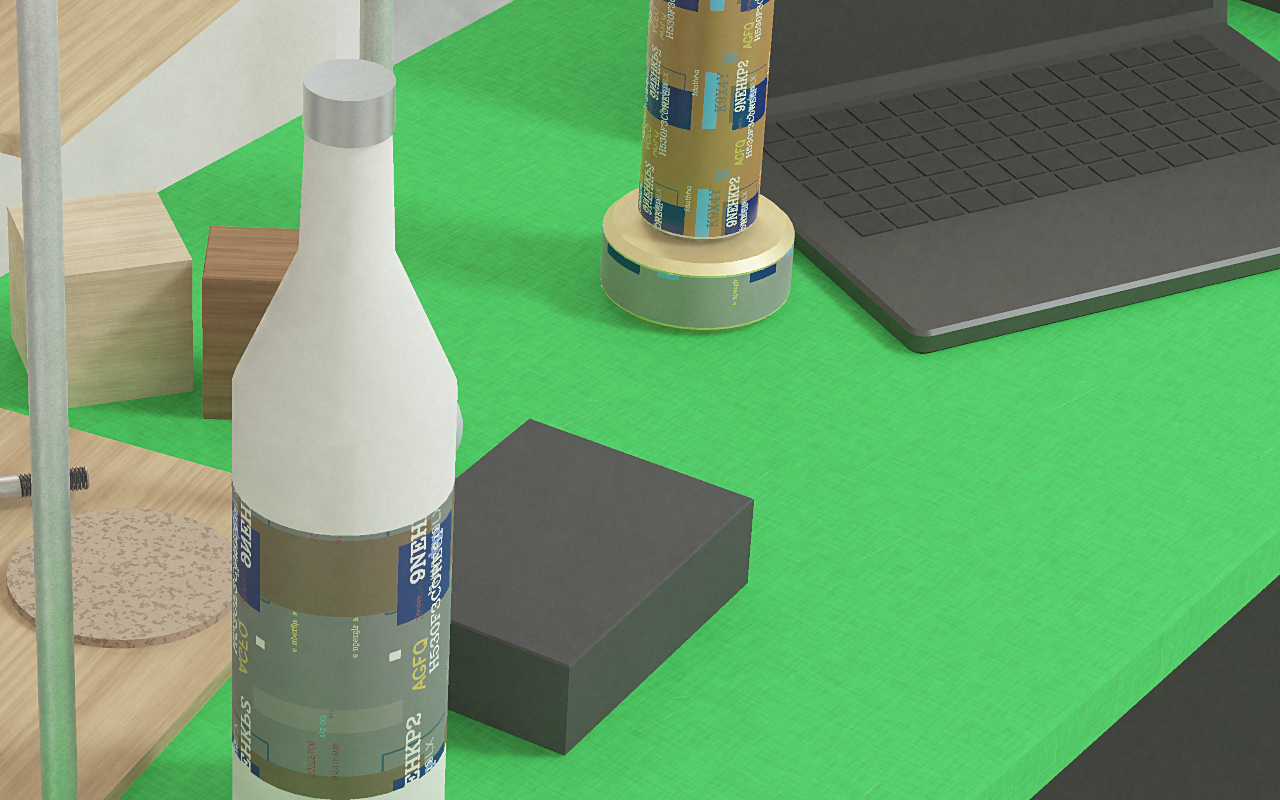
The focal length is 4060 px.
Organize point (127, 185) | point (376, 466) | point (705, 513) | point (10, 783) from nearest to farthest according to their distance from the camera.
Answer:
point (376, 466) < point (10, 783) < point (705, 513) < point (127, 185)

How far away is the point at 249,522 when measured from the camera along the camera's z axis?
4.497 ft

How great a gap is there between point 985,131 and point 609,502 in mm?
421

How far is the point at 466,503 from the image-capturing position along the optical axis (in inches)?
62.06

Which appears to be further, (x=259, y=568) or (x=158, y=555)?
(x=158, y=555)

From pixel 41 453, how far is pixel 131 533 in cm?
25.9

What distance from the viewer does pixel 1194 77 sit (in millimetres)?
1987

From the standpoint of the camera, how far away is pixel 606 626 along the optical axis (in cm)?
151.0

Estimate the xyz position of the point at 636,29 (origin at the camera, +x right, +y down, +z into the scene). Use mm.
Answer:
(-2, -185, 2030)

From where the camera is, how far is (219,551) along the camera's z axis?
1.593 meters

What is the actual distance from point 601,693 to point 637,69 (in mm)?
546

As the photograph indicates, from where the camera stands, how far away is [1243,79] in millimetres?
1988

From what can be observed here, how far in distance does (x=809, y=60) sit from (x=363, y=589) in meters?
0.632

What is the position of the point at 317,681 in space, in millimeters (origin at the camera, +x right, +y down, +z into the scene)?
(-110, 96, 1387)

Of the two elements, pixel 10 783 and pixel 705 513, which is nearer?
pixel 10 783

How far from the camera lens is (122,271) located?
5.490ft

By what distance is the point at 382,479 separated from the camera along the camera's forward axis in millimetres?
1348

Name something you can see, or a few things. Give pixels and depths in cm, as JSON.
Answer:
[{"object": "laptop", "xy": [1020, 156], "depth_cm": 190.9}, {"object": "box", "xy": [579, 579], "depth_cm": 153.6}]
